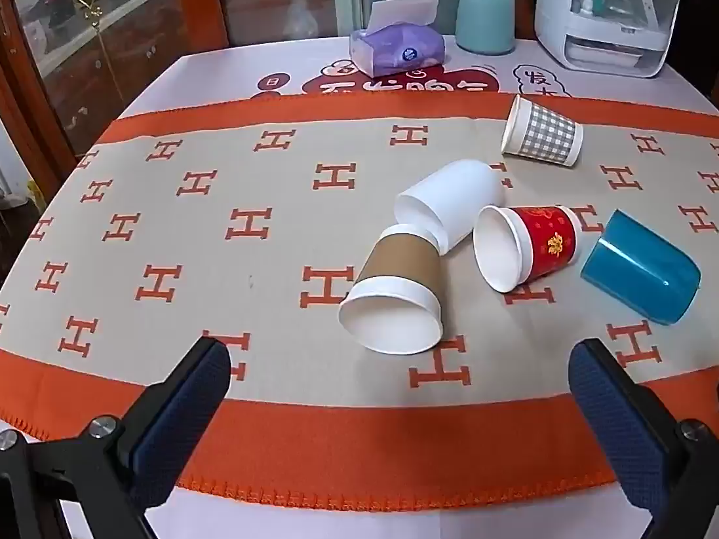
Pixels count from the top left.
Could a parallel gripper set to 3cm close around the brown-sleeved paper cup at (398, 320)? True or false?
False

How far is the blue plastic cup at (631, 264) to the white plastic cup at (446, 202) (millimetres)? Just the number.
167

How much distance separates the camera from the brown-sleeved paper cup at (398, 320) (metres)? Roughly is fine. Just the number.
0.31

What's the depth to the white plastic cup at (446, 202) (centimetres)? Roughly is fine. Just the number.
33

